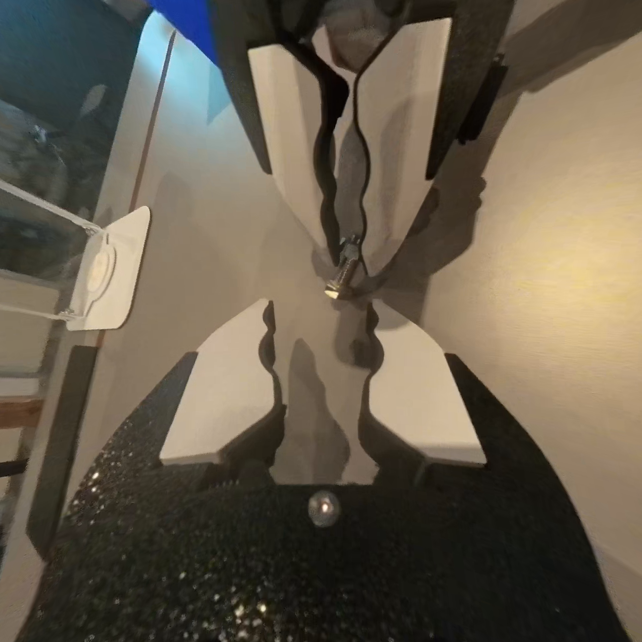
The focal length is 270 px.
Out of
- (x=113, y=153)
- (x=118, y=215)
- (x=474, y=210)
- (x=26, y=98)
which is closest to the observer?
(x=474, y=210)

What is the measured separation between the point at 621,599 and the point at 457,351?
0.302ft

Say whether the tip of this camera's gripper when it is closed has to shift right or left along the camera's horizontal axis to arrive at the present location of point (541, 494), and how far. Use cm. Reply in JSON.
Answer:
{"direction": "right", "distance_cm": 4.5}

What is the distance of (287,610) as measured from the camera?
0.127ft

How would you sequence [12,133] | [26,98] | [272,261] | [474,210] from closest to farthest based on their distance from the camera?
[474,210]
[272,261]
[26,98]
[12,133]

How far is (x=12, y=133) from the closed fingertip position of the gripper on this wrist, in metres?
4.088

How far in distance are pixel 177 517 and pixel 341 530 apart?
0.029 m

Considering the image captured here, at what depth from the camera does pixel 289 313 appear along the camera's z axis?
0.191m

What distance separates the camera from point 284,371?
0.183 m

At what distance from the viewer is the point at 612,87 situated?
0.384 feet

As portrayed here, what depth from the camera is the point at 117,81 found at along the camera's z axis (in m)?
0.892

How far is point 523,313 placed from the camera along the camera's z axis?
11.8 centimetres

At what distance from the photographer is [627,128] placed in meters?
0.112

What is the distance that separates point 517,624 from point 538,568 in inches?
0.44

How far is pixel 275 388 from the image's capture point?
79mm

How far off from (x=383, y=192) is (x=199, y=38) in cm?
30.7

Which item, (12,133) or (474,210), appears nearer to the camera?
(474,210)

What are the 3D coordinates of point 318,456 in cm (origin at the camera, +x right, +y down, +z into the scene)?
(-0.2, 7.9, 15.7)

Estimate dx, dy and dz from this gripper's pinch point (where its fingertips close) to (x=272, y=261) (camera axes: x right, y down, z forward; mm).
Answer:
(-39, -38, 68)

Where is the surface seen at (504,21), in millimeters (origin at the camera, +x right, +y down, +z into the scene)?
(47, -77, 70)

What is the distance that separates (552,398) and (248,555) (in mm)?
122

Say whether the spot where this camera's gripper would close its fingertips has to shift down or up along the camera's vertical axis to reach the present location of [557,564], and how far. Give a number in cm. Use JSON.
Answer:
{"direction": "down", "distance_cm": 5.1}

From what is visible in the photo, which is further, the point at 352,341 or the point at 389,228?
the point at 352,341

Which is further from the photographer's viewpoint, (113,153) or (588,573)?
(113,153)

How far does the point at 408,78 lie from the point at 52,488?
54.6 centimetres

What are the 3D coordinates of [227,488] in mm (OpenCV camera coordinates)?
(-18, 32, 52)

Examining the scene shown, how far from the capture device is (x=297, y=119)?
0.103 metres
